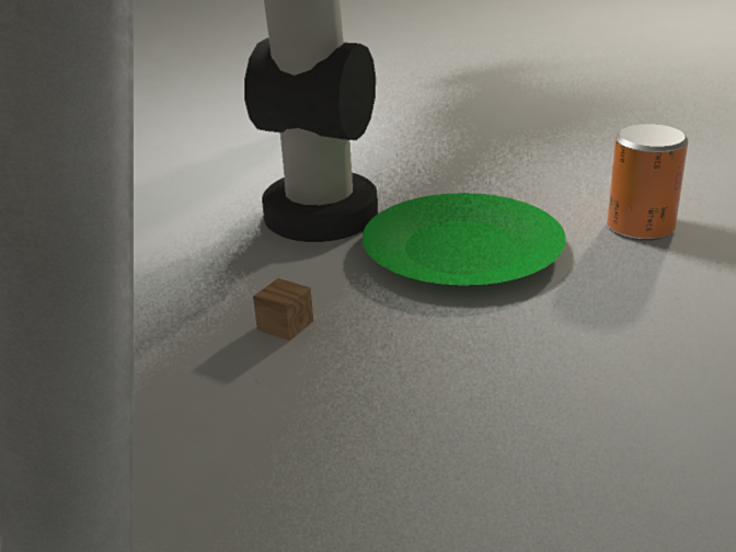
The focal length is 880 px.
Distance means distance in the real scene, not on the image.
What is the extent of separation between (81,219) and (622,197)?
0.812m

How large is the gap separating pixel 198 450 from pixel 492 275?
35.9cm

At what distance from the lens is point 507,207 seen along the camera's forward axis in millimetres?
1029

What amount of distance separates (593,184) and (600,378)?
1.350 feet

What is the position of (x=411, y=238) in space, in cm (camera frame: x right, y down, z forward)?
(4.9, -4.3, 99.4)

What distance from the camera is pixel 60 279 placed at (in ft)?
0.776

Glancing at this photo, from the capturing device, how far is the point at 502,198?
3.419 feet

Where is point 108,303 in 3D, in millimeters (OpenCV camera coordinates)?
(-74, 8, 248)

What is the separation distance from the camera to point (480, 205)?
104.1 centimetres

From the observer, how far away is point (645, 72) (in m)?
1.494

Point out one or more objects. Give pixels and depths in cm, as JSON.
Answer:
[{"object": "block", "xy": [283, 309], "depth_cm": 81.4}, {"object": "plate", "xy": [463, 239], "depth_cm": 98.7}, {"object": "can", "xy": [646, 181], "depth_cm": 93.7}]

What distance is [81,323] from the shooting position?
0.799 ft

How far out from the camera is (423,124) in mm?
1326

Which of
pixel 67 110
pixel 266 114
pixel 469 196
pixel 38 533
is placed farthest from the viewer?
pixel 469 196

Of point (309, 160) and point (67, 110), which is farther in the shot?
point (309, 160)

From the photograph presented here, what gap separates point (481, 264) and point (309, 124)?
238mm

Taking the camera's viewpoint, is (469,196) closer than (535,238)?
No

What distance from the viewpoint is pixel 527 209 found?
3.337 feet
